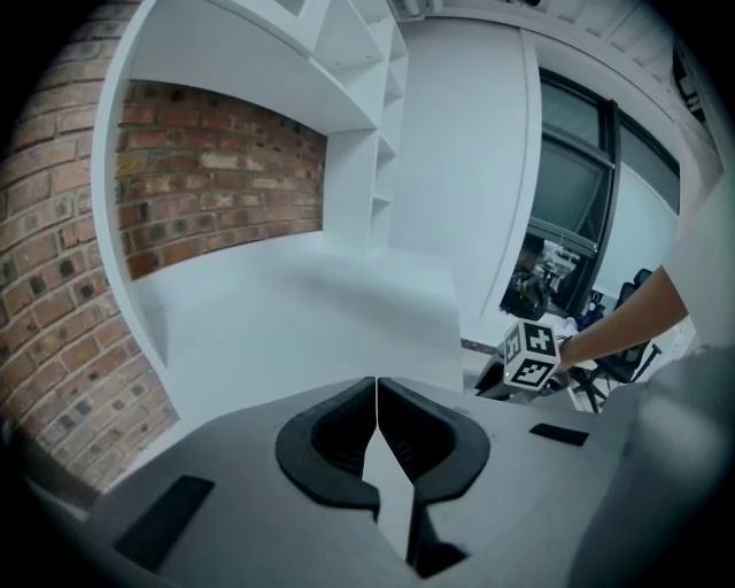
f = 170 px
Camera-to-white desk seen at 299,309 range? Answer in a sentence.
The camera is 33.2 cm from the white desk seen at 299,309.

Would you say the spot at pixel 503,273 sits under 200 cm away from the camera?
Yep.

Which one is closer to the lens, the spot at pixel 425,171 or the spot at pixel 272,225, in this image? Answer in a sentence.
That's the spot at pixel 272,225.

Measure the straight-line distance from the spot at pixel 512,211 to the white desk seen at 299,309. Answer in a sentence.
It comes to 130.6 cm.

Which is the closer of the two, the spot at pixel 498,323 or the spot at pixel 511,358? Tell me briefly.
Looks like the spot at pixel 511,358.

How far is the spot at pixel 486,147 from where the picture was taken? Tell me briefly.
About 77.2 cm.

